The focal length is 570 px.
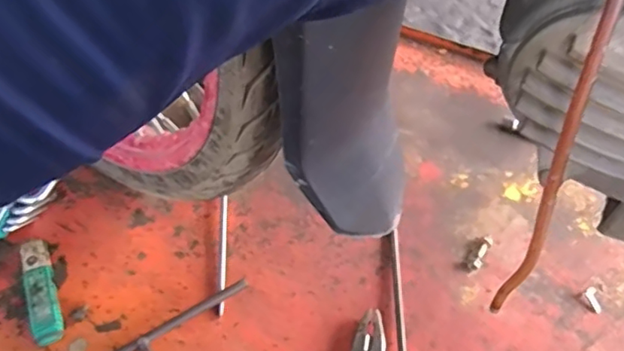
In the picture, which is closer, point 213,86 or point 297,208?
point 213,86

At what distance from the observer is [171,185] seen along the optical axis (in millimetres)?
477

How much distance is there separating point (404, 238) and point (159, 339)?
0.24 metres

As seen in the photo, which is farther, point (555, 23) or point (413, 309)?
point (413, 309)

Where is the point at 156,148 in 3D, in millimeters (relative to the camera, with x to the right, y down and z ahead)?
(-135, -24, 494)

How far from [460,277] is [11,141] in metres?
0.43

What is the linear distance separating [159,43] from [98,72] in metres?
0.02

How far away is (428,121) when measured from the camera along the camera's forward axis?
25.25 inches

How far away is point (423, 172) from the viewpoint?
59.4cm

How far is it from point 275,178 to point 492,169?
227 mm

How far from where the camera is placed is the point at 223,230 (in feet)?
1.80

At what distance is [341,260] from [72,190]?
283mm

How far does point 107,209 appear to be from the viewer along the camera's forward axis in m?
0.56

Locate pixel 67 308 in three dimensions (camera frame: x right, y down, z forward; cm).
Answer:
(-21.5, 11.7, 50.1)

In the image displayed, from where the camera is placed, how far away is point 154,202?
570 millimetres

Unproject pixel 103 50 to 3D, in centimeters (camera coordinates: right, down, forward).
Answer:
(-5.5, -3.3, 15.0)

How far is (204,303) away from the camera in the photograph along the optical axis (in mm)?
492

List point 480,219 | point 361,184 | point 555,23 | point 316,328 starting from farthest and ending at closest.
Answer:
point 480,219 → point 316,328 → point 361,184 → point 555,23

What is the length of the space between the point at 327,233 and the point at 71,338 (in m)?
0.24

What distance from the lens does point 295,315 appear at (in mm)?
500

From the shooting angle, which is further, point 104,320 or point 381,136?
point 104,320

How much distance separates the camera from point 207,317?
1.624 ft

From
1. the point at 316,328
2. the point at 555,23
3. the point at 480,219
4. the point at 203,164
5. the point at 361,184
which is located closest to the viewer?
the point at 555,23
